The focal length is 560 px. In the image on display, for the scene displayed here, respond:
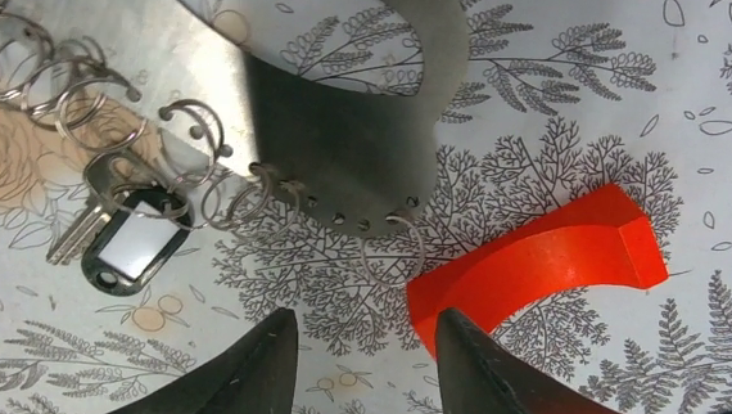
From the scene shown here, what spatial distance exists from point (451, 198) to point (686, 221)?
8.0 cm

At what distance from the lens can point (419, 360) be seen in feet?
0.680

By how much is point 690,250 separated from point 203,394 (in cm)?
17.2

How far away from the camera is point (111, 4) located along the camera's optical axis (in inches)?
6.11

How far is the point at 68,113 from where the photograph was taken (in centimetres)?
16.8

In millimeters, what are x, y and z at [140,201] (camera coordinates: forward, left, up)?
(177, 71, 2)

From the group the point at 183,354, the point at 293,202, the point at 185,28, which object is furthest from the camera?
the point at 183,354

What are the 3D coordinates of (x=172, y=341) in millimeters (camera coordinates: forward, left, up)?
(203, 72, -50)

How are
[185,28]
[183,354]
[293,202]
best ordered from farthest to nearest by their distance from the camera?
[183,354] > [293,202] > [185,28]

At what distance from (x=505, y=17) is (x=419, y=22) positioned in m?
0.024

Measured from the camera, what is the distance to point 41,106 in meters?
0.167

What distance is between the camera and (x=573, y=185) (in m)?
0.178

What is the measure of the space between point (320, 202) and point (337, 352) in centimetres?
6.2

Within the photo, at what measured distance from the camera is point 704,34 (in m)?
0.159

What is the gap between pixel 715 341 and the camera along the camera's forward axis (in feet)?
0.668

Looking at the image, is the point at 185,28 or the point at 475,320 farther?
the point at 475,320

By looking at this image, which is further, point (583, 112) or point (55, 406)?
point (55, 406)

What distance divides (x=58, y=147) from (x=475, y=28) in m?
0.130

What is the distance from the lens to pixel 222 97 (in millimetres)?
165

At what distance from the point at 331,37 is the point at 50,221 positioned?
11.0 centimetres

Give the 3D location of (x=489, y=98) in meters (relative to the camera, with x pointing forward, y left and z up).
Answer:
(0.166, -0.037, 0.032)

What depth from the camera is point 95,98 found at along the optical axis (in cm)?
16.6

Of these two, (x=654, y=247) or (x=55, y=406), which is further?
(x=55, y=406)
